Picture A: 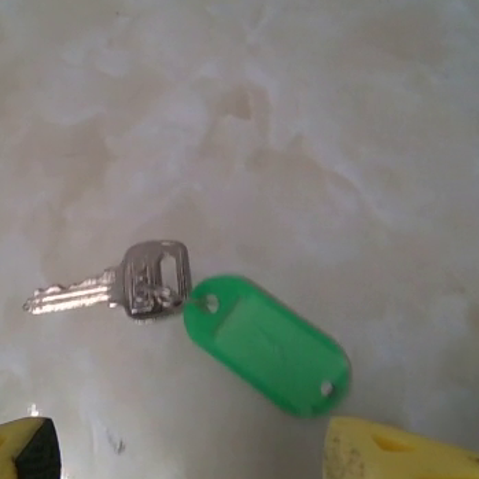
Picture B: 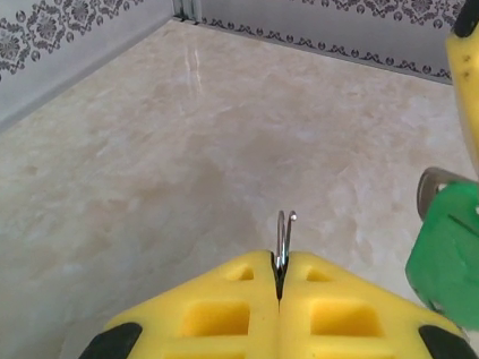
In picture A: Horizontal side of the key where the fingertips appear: right
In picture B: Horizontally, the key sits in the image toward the right.
